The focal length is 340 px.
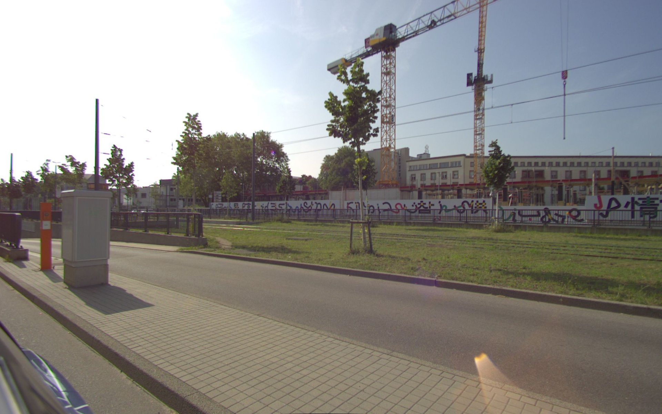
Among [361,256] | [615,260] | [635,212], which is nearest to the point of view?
[361,256]

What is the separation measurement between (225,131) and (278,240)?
67.4m

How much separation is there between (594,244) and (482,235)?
533 cm

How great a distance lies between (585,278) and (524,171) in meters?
36.6

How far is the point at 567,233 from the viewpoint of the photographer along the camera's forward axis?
19.9 m

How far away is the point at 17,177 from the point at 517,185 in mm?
67775

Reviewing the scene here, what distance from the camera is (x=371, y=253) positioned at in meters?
9.73

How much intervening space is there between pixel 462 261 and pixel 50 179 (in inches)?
1673

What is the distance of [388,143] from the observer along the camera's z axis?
52.6 metres

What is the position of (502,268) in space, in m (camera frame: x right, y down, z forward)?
(3.88, 1.35, 7.58)

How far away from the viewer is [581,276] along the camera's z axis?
7.03 meters

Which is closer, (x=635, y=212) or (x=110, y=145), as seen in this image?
(x=110, y=145)

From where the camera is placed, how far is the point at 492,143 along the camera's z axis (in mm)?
22374

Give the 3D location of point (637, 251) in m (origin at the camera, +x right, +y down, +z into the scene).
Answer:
(10.86, 1.54, 11.98)

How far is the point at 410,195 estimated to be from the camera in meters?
51.7

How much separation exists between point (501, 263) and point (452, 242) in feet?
19.3

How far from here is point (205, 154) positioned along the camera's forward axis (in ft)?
55.1

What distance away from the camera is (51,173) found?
119ft

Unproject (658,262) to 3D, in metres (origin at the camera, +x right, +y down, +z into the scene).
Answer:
(9.20, 1.52, 9.53)

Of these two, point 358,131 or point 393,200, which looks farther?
point 393,200

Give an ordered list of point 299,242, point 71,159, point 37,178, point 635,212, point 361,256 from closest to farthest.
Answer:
point 361,256 → point 299,242 → point 635,212 → point 71,159 → point 37,178

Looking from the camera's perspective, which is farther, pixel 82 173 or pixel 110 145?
pixel 82 173

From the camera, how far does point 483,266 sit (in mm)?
8014
